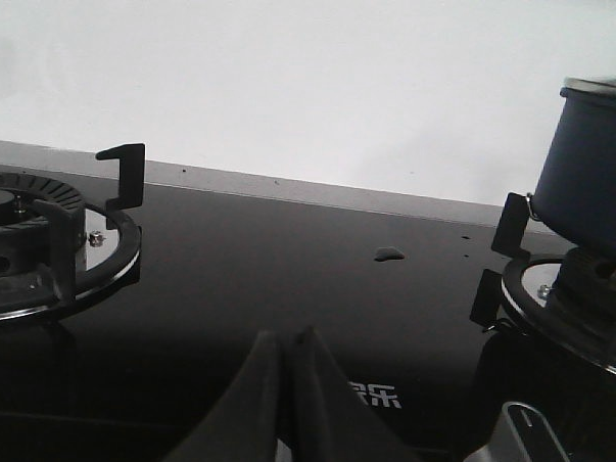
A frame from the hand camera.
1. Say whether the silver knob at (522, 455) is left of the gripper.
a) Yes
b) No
b)
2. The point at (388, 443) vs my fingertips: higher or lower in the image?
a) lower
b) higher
a)
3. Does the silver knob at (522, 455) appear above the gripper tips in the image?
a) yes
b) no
b)
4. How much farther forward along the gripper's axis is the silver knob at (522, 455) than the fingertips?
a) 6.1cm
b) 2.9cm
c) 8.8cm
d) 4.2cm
b)
